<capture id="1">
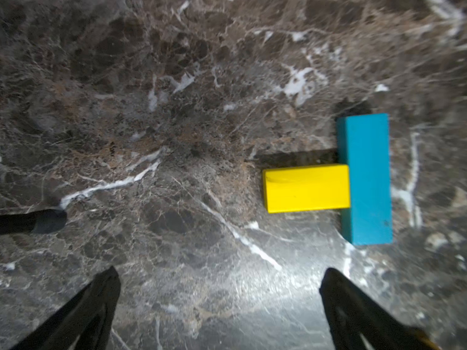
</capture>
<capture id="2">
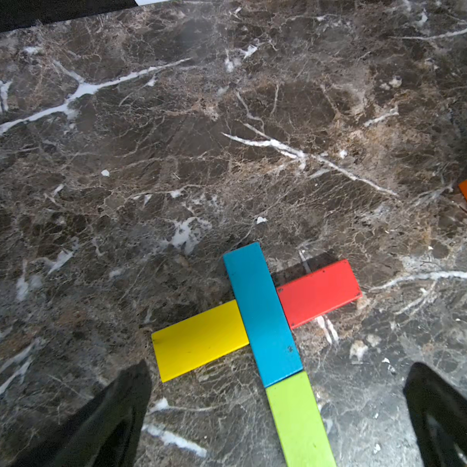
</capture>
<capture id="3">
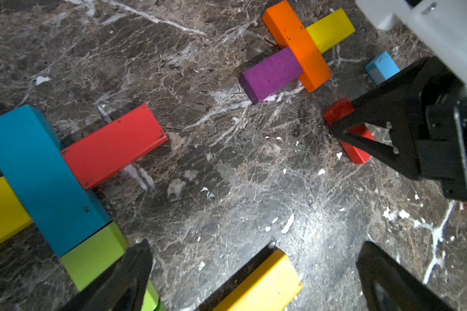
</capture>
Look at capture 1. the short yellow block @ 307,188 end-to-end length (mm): 63
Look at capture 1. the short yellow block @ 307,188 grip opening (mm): 31
